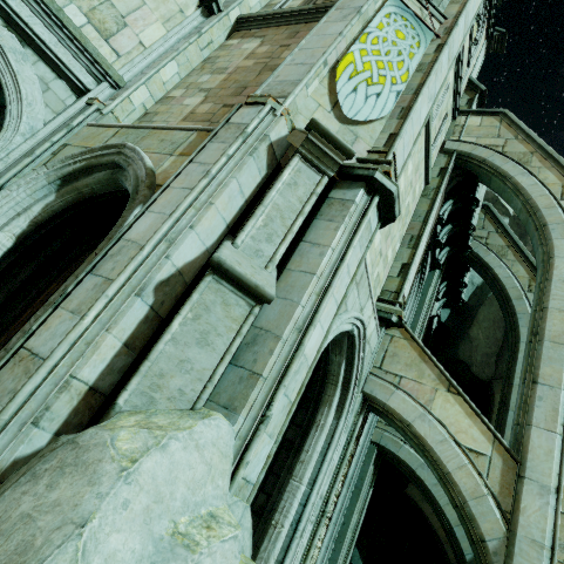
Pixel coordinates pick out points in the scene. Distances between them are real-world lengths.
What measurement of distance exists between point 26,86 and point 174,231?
5.49 m

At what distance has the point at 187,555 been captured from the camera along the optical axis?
254 centimetres

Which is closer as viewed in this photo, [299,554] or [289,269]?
[289,269]

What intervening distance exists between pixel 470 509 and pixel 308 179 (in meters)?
6.14

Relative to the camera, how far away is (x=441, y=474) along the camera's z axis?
22.8 feet

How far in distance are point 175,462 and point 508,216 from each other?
2281cm

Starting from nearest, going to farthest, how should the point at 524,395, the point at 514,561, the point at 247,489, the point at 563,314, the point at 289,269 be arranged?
the point at 247,489 → the point at 289,269 → the point at 514,561 → the point at 524,395 → the point at 563,314

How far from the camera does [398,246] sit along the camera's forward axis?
10082mm

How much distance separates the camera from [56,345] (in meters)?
3.69

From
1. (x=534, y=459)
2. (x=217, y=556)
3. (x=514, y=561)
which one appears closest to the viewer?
(x=217, y=556)

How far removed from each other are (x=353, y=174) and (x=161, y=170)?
2.88m

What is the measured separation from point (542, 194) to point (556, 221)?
1.04 metres

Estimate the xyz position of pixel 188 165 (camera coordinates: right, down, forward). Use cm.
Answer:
(-126, -158, 506)

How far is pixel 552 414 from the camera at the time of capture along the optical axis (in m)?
6.82

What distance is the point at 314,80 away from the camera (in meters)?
6.19

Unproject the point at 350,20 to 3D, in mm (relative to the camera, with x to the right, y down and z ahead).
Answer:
(1299, -4989, 6927)

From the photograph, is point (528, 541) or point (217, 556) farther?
point (528, 541)

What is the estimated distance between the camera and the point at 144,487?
2650 mm

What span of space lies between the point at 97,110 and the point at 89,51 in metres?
1.28

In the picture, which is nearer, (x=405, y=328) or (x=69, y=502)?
(x=69, y=502)

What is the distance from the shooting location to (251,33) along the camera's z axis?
9.58 metres

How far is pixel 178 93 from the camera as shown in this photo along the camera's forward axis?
27.7ft

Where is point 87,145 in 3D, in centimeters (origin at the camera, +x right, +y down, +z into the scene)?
(-347, -245, 672)
